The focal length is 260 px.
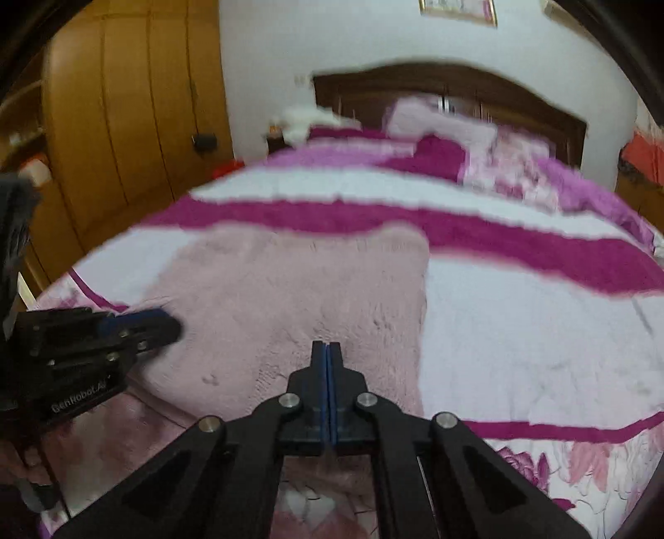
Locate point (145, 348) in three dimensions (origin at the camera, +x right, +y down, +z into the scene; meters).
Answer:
(-0.097, 0.036, 0.113)

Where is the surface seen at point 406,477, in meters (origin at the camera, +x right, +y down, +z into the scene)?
(0.020, 0.046, 0.044)

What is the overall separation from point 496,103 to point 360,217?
1.68 m

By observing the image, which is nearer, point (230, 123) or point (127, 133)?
point (127, 133)

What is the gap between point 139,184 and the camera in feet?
4.41

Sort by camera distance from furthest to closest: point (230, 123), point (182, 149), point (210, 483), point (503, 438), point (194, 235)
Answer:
1. point (230, 123)
2. point (182, 149)
3. point (194, 235)
4. point (503, 438)
5. point (210, 483)

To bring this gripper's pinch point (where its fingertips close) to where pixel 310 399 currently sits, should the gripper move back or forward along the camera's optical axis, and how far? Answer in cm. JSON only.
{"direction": "back", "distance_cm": 5.2}

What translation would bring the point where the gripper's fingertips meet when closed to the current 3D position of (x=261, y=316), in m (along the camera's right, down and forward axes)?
(-0.037, -0.017, 0.022)

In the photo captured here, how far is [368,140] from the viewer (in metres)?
1.22

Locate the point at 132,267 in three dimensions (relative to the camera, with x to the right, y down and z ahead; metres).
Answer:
(-0.290, -0.025, 0.313)

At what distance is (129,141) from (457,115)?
7.071 feet

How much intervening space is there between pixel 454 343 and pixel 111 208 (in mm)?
1870

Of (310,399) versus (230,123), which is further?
(230,123)

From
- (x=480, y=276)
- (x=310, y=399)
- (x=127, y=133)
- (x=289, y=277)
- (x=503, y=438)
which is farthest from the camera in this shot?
(x=127, y=133)

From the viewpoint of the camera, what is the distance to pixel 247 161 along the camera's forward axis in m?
2.17

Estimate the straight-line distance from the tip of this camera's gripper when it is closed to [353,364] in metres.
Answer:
0.02

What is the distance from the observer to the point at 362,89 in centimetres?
138.3

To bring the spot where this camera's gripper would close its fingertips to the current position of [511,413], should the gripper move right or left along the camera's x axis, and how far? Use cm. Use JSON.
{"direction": "right", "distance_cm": 12.5}

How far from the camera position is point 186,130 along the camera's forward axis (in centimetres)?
155.0

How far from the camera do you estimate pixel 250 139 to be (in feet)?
6.57

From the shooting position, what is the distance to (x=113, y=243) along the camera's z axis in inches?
16.65

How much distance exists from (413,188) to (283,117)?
1552 millimetres

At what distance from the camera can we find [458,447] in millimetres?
51

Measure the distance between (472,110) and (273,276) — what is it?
179.8 centimetres

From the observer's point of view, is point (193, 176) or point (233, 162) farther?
point (233, 162)

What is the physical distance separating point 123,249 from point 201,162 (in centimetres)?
185.3

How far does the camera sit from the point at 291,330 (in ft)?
0.46
